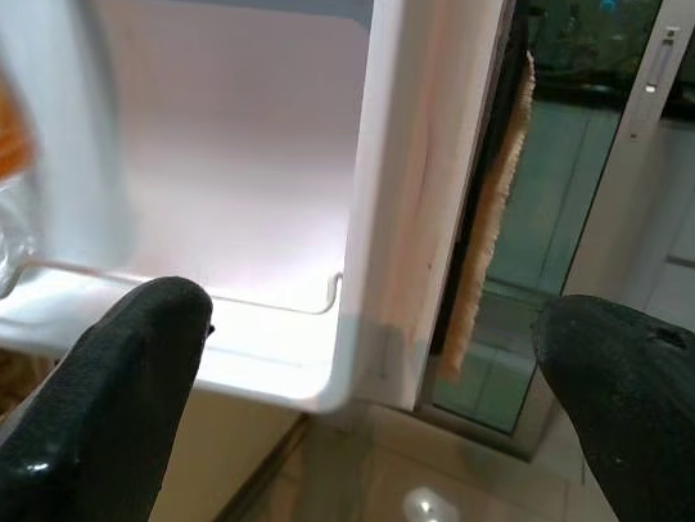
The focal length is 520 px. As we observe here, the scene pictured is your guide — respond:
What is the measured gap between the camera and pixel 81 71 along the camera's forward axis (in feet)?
0.910

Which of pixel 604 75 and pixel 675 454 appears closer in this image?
pixel 675 454

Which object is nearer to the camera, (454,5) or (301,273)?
(454,5)

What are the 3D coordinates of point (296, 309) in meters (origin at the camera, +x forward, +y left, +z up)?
(0.306, 0.031, -0.028)

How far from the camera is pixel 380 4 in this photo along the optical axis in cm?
18.9

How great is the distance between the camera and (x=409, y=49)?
0.217 metres

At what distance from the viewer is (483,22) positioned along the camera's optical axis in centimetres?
23.5

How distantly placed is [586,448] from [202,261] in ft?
0.850

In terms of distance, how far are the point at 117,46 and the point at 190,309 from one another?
230mm

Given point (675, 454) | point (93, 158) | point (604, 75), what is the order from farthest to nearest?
point (604, 75) > point (93, 158) > point (675, 454)

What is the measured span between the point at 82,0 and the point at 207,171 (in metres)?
0.105

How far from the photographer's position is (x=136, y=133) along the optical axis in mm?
286

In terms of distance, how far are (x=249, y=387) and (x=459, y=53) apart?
0.640 feet

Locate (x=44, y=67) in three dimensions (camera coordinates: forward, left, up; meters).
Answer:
(0.283, 0.169, 0.108)

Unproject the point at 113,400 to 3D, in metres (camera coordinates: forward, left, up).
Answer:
(0.064, 0.030, -0.018)

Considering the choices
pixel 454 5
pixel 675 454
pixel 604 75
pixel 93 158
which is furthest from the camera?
pixel 604 75

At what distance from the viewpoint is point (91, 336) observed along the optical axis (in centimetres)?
7.4

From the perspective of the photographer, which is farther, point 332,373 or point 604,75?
point 604,75

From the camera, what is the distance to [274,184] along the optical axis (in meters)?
0.281

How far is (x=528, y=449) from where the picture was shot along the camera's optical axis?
1060mm

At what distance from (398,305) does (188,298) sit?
21.0 centimetres

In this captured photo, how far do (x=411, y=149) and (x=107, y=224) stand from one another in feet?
0.634

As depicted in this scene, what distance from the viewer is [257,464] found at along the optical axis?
0.941 meters
